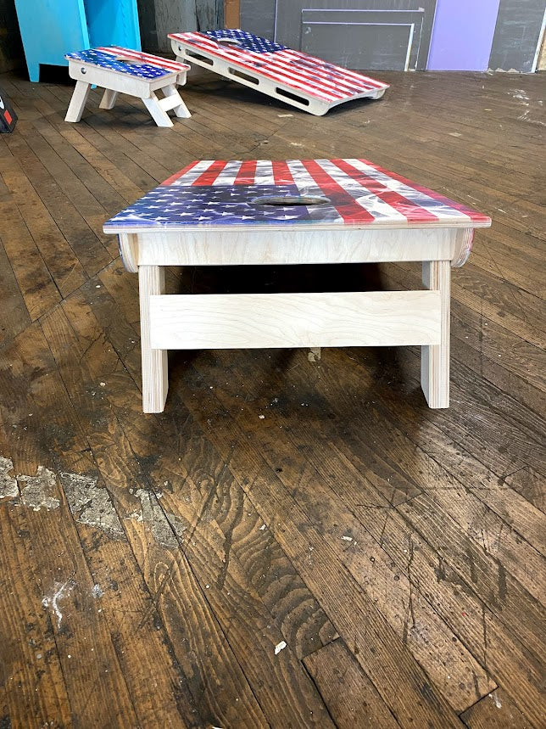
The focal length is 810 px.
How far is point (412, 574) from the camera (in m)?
1.080
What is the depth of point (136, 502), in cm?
117.6
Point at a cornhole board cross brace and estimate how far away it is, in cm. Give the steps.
Pixel: (294, 238)
Endpoints: (125, 258), (464, 261)
Span in pixels = sqrt((464 - 125)^2 + (261 - 258)^2) = 339 px
Actual span ≈ 54.0 cm
Depth = focal length * actual span / span in pixels = 810 * 54.0 / 339 = 129.0 cm
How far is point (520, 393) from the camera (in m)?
1.377
